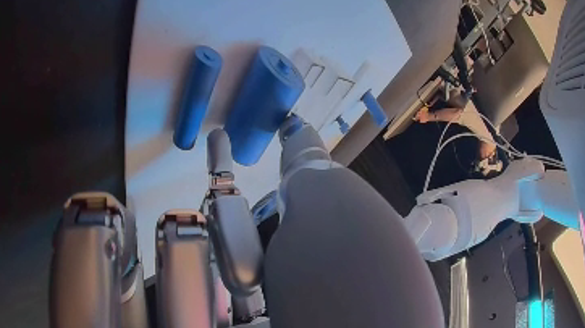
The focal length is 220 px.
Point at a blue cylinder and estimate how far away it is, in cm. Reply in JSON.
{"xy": [207, 65], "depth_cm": 8.9}
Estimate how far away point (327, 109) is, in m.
0.205
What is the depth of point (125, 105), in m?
0.093
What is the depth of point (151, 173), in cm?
14.1
